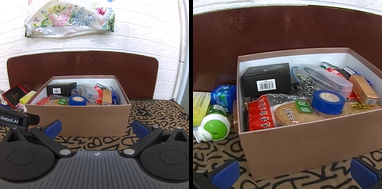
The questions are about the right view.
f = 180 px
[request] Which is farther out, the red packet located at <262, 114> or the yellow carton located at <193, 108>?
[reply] yellow carton
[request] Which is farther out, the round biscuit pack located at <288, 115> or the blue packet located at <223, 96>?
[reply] blue packet
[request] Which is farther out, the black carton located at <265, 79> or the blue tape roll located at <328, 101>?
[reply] black carton
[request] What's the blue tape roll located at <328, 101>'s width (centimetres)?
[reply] 5.7
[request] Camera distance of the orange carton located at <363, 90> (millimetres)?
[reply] 336
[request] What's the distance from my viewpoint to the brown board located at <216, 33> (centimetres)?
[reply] 36.4
